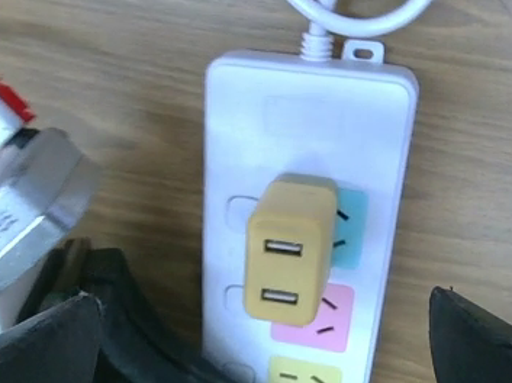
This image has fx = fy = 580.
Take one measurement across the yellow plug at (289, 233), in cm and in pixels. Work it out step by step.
Physical size ≈ 5.3 cm
Opposite edges: (280, 322), (296, 176)
Size in the image = √((296 - 280)² + (322 - 176)²) = 147 px
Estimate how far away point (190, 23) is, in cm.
23.5
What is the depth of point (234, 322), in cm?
25.4
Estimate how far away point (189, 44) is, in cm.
23.8
